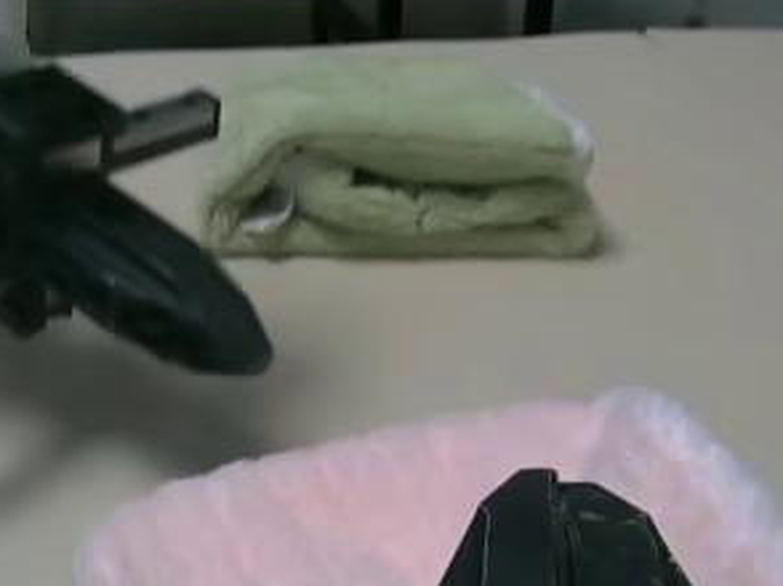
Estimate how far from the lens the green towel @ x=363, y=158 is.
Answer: The green towel @ x=363, y=158 sits about 44 centimetres away.
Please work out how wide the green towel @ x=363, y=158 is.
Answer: About 15 centimetres across.
